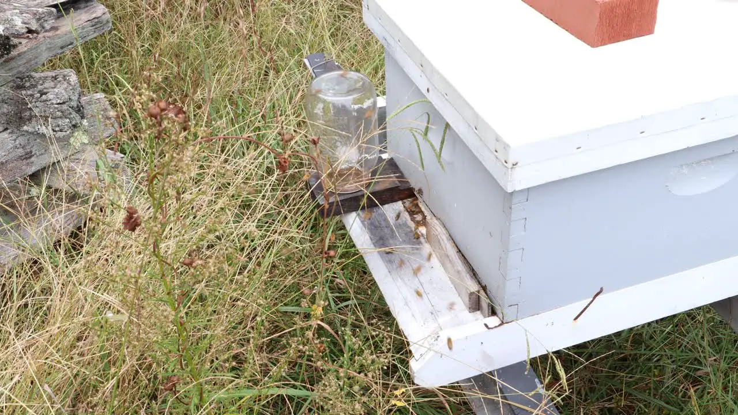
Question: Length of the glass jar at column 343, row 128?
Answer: About 0.5 ft.

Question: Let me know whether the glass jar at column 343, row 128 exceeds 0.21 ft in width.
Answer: Yes.

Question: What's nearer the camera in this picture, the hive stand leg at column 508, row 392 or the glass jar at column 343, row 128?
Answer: The hive stand leg.

